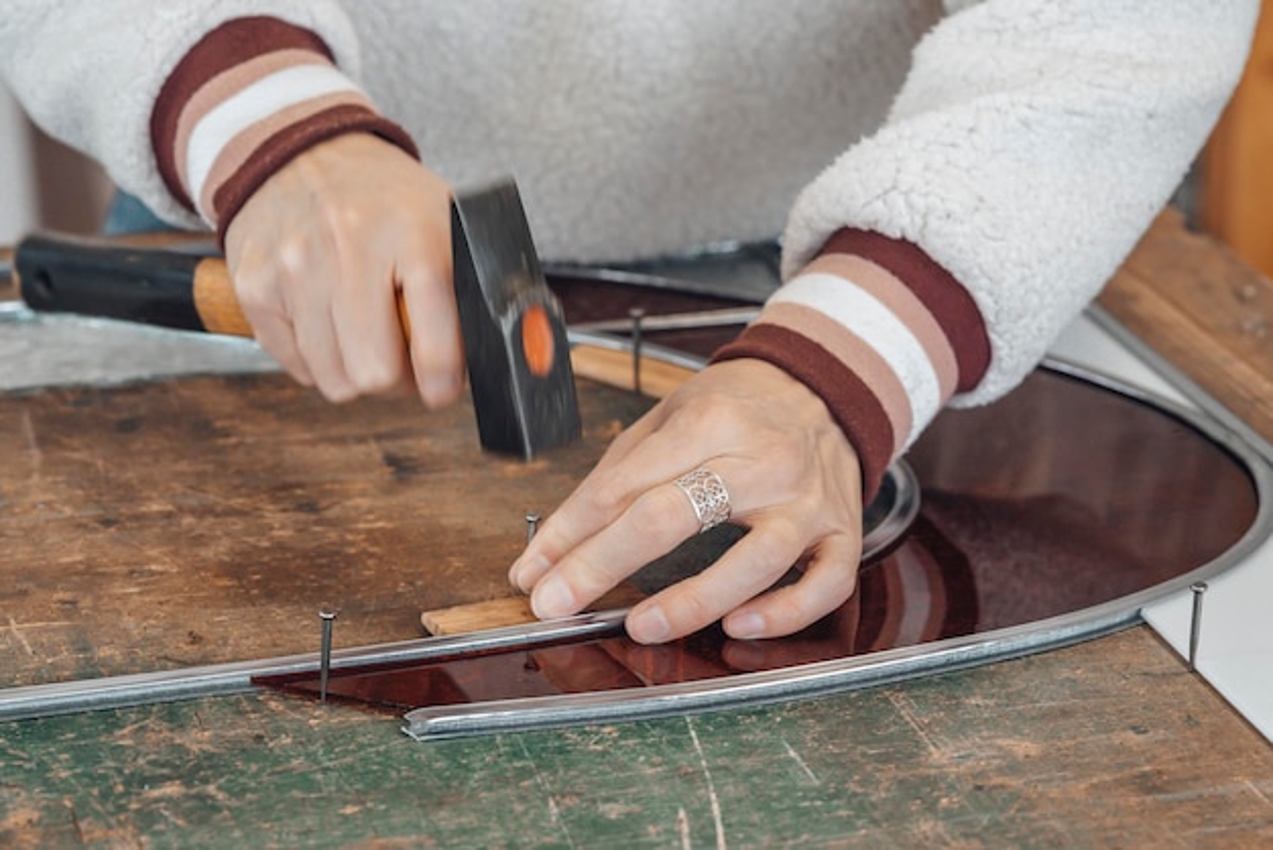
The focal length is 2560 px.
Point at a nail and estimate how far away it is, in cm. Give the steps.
Pixel: (1196, 623)
Endpoints: (1192, 672), (1198, 582)
Size in the image = sqrt((1198 - 1192)^2 + (672 - 582)^2) = 90 px
Actual size: about 3.4 cm
Distance = focal length * actual size / size in the image = 2560 * 3.4 / 90 = 96.7 cm
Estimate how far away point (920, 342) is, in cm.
106.6
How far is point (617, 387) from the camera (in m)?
1.20
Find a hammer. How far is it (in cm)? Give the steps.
Pixel: (482, 304)
Endpoints: (15, 263), (568, 344)
Size in the image = sqrt((568 - 15)^2 + (344 - 263)^2) = 559 px
Actual size: about 21.5 cm
Distance = focal length * actual size / size in the image = 2560 * 21.5 / 559 = 98.5 cm
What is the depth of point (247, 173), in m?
1.07
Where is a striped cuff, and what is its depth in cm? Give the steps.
Pixel: (873, 340)
Endpoints: (783, 285), (954, 393)
Size in the image = sqrt((954 - 783)^2 + (393 - 285)^2) = 202 px
Actual size: about 8.4 cm
Distance = focal length * actual size / size in the image = 2560 * 8.4 / 202 = 106.5 cm
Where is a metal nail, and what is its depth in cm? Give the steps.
Pixel: (326, 651)
Endpoints: (322, 700), (328, 611)
Size in the image = sqrt((328 - 322)^2 + (700 - 611)^2) = 89 px
Actual size: about 3.3 cm
Distance = focal length * actual size / size in the image = 2560 * 3.3 / 89 = 94.9 cm
